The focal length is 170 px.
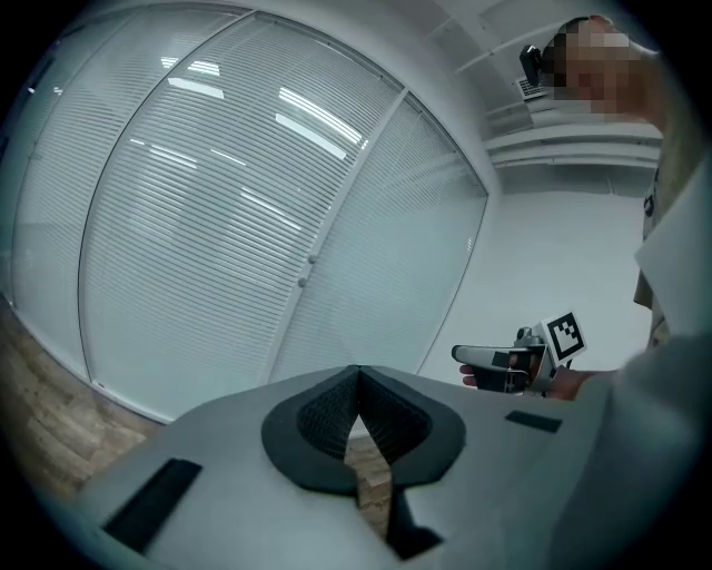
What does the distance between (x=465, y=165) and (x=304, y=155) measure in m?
1.26

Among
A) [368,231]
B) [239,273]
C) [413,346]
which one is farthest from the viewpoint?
[413,346]

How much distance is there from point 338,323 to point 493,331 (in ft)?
3.72

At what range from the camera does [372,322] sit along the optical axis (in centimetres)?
91.3

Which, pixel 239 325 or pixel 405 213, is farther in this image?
pixel 405 213

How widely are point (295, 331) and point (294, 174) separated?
2.228 ft

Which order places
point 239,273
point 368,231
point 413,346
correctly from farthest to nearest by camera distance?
1. point 413,346
2. point 368,231
3. point 239,273

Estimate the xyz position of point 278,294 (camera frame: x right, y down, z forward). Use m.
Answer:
(-0.325, 0.039, 0.666)

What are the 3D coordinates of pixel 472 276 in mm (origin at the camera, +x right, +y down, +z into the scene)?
(977, -73, 1252)

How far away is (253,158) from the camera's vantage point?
1.638ft

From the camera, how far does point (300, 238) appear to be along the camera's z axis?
2.173 feet

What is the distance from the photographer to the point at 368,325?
907 millimetres

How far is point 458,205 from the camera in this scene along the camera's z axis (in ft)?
3.50

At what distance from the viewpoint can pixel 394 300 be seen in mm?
953

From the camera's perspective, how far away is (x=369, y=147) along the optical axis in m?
0.69

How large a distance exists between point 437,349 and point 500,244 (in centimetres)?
106.6

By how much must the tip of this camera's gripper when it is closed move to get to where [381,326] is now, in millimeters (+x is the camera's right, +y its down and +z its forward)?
(135, 187, 839)

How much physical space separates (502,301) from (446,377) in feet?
2.40

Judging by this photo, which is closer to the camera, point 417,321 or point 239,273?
point 239,273

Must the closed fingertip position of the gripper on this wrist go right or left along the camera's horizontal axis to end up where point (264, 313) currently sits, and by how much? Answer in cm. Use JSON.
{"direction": "left", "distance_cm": 39.6}

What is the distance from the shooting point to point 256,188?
538mm

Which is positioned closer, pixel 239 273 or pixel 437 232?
pixel 239 273

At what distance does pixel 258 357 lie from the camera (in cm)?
66.7

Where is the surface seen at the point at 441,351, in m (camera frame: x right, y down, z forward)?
(0.666, 0.519, 1.190)

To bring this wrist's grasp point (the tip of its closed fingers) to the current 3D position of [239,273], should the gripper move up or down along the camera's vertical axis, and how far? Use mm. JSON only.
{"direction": "up", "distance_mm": 100}

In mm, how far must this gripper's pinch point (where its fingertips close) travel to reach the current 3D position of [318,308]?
679

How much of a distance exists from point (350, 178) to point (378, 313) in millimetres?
700
